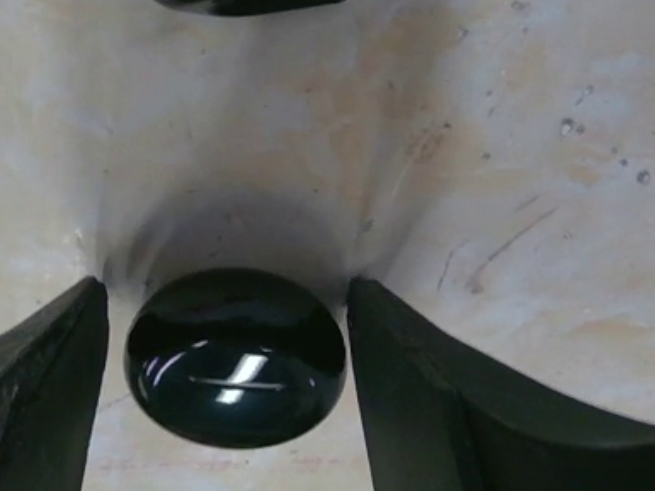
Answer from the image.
Tell me how far into the scene the spot at 104,221 sits, measured from the camera. Roughly is fine. Answer: 5 inches
Now find how far the spot at 618,238 is from the spot at 104,221. Roughly is fine. Answer: 4 inches
Measured from the camera, is the spot at 162,304 farther than the spot at 633,298? Answer: no
what is distance between the spot at 538,184 and the spot at 388,203
Roughly is fine. Answer: 1 inch
Does the spot at 618,238 lie beyond 3 inches of the camera? Answer: yes
The spot at 538,184 — depth? Roughly is fine. Answer: 5 inches
please estimate depth for the spot at 388,203
Roughly is fine. Answer: 5 inches
Distance of the spot at 162,304 relative to the spot at 569,342? Roughly is fine. Answer: 4 inches
